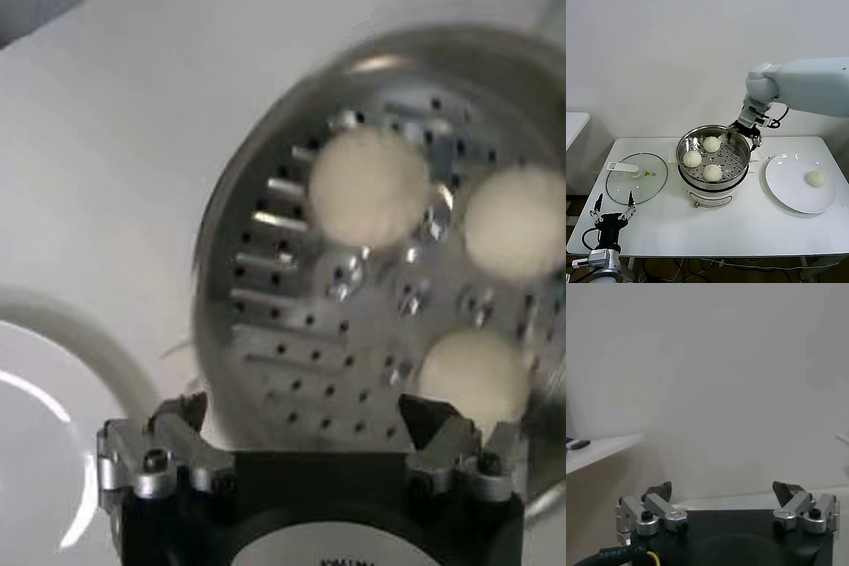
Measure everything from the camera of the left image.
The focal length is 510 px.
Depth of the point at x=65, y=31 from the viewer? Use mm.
Estimated at 434 millimeters.

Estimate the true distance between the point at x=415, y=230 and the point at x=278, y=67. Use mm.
I'd say 224 millimeters.

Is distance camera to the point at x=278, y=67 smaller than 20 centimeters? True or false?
False.

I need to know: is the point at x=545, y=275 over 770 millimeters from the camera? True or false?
False.

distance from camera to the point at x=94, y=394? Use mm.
About 453 millimeters.

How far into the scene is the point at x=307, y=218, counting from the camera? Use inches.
About 13.2 inches.

